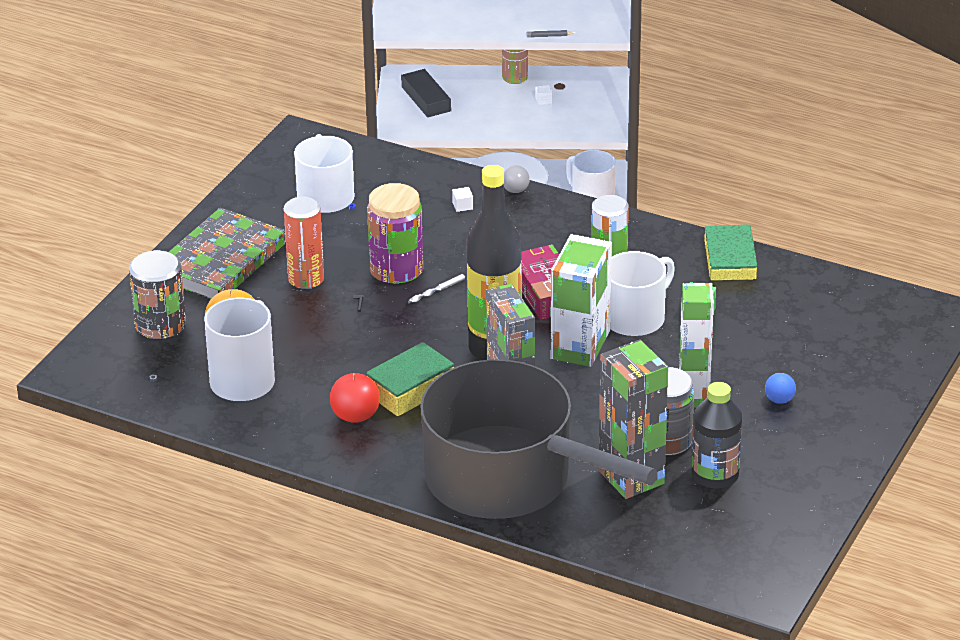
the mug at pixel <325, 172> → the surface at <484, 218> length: 0.5 meters
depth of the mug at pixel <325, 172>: 4.5 meters
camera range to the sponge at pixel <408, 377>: 4.1 meters
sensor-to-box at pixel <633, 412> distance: 3.9 meters
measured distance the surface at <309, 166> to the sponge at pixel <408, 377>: 0.5 meters
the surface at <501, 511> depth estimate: 3.9 meters
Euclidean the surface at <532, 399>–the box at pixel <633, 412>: 0.2 meters
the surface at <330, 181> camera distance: 4.5 meters
